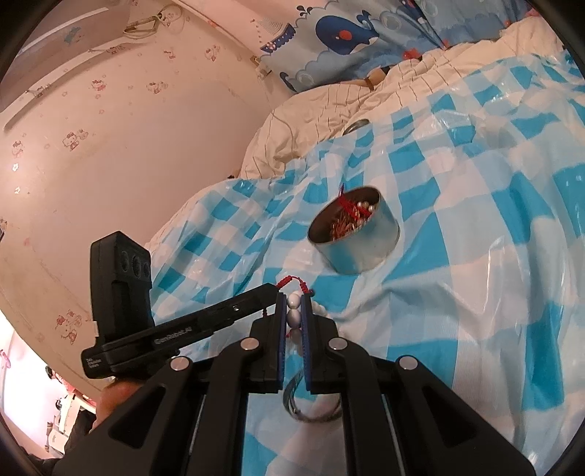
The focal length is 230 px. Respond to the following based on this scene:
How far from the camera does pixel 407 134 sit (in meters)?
0.367

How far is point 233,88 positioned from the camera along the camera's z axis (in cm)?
107.3

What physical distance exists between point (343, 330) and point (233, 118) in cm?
121.5

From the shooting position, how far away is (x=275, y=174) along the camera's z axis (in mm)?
786

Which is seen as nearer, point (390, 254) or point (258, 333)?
point (258, 333)

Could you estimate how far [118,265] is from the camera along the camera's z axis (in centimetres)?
12.6

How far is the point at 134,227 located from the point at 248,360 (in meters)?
0.870

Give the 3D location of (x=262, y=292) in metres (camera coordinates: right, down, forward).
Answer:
(-0.024, 0.036, 0.172)

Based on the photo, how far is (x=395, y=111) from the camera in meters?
0.466

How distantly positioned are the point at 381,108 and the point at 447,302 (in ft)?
2.126

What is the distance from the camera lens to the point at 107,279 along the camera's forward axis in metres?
0.116

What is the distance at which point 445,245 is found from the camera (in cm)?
13.9

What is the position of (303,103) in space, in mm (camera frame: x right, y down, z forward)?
(44, -651, 885)

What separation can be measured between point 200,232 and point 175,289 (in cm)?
14.7

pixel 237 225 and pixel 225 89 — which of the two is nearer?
pixel 237 225

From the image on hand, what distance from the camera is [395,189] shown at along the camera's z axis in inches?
10.82

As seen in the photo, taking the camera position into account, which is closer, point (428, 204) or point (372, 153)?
point (428, 204)

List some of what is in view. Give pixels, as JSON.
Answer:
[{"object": "white bead bracelet", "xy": [294, 311]}, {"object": "pink wall", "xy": [109, 128]}]
